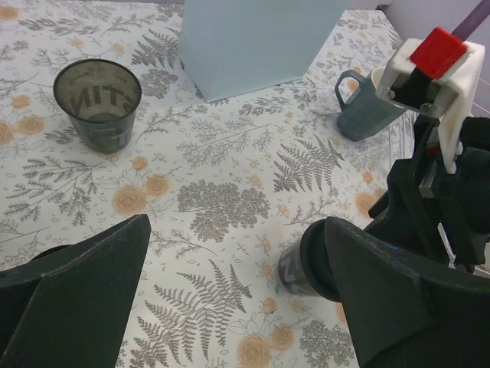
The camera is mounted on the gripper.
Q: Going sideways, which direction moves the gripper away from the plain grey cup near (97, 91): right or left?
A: right
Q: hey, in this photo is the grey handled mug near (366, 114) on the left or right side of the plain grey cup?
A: right
